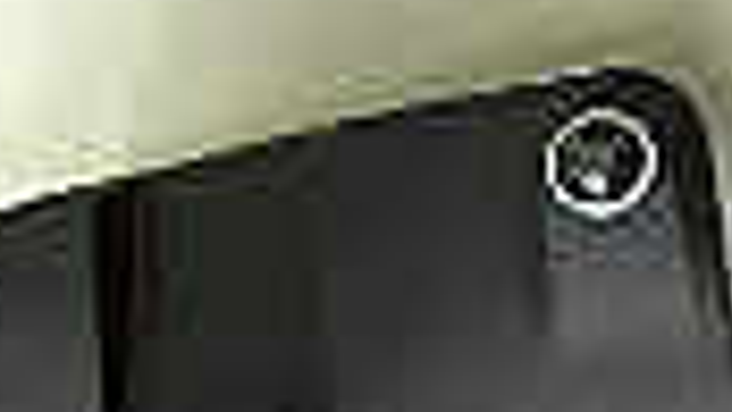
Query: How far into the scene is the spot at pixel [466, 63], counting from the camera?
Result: 70.8 cm
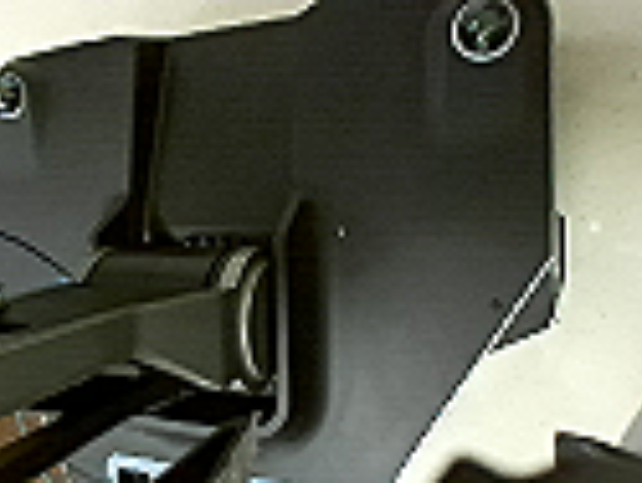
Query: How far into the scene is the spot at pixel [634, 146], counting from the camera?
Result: 58.6 cm
